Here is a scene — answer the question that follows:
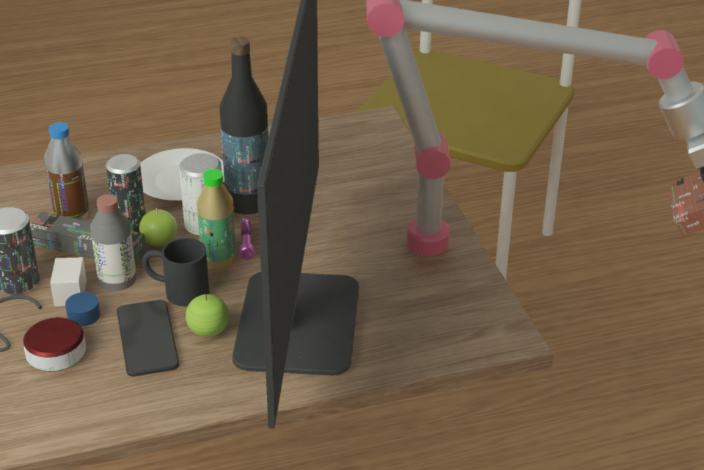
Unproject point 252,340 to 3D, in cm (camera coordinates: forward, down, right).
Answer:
(184.0, 15.2, -14.4)

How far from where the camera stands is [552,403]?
291.0 centimetres

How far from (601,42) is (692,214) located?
0.318m

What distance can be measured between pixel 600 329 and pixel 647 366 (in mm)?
160

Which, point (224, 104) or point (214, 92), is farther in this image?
point (214, 92)

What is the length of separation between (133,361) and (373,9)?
1.964ft

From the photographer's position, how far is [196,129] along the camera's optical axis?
3848mm

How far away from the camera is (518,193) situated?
11.766 feet

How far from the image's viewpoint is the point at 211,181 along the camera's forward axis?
1905 millimetres

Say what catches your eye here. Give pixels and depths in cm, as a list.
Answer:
- bottle (66, 175): 201.9 cm
- box (67, 279): 189.2 cm

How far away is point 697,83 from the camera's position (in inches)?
75.42

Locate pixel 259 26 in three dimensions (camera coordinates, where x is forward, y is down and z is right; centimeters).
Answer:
(438.7, -71.7, -32.0)

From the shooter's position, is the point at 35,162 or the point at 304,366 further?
the point at 35,162

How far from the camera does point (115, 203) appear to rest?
1874 mm

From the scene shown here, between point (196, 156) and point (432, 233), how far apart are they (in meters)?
0.394

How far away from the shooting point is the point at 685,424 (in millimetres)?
2858

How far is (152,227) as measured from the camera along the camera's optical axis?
6.559ft

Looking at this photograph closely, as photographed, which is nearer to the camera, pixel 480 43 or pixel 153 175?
pixel 153 175
